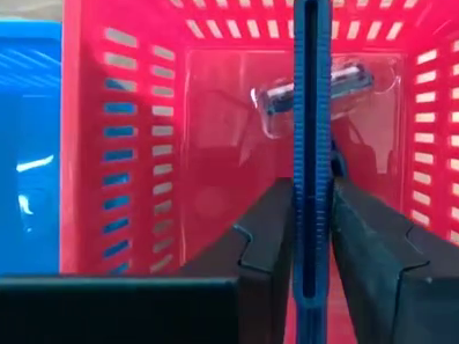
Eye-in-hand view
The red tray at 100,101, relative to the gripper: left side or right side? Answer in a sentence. The lateral correction needed for the red tray at 100,101 is to the left.
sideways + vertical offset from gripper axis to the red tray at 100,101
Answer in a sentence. In the gripper's own frame, pointing the fingers straight at the red tray at 100,101 calls for a shift of 62 mm left and 28 mm up.
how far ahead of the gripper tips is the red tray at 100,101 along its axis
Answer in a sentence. Ignoring sideways offset, the red tray at 100,101 is ahead of the fingertips along the gripper's pointing direction by 5 mm.
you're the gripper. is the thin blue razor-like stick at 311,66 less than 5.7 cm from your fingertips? yes
